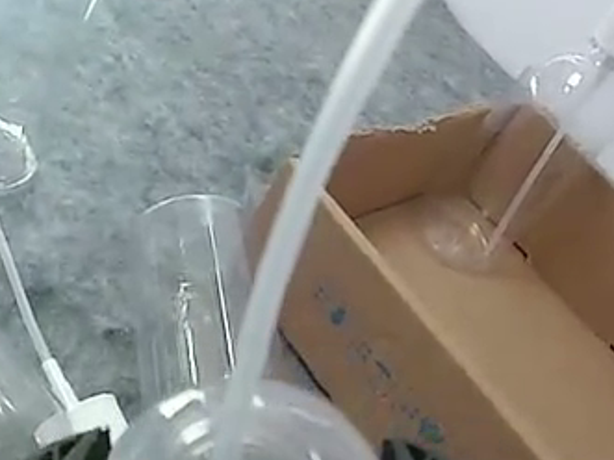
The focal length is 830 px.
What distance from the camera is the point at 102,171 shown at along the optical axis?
12.05 inches

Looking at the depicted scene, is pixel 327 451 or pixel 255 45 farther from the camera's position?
pixel 255 45

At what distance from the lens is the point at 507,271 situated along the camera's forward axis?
38.1 cm

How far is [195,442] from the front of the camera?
0.119 m

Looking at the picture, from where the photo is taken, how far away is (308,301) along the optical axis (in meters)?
0.276

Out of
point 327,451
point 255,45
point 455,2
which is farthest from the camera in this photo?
point 455,2

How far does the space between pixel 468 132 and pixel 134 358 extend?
182mm

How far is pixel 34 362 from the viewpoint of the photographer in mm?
239

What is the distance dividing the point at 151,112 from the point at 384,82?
15.2 centimetres

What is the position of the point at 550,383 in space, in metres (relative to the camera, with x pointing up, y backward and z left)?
(-0.062, -0.343, -0.098)

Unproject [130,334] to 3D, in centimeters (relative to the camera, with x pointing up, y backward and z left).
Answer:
(-3.3, -26.2, 5.6)

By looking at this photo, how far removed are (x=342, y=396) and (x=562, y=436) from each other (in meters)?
0.103

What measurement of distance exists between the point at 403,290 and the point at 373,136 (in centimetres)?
7.6

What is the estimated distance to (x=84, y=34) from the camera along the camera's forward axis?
354 millimetres

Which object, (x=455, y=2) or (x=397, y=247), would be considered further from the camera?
(x=455, y=2)

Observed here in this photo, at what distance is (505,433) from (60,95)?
0.206m

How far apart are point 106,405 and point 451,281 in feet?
0.593

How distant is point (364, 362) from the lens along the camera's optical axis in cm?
26.5

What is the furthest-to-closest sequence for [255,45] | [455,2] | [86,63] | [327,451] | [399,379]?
[455,2] > [255,45] > [86,63] > [399,379] > [327,451]

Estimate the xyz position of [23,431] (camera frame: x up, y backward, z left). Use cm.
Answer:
(-5.5, -22.2, 7.8)

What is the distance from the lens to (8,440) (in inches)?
8.59

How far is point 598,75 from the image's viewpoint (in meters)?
0.313

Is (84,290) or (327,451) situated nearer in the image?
(327,451)
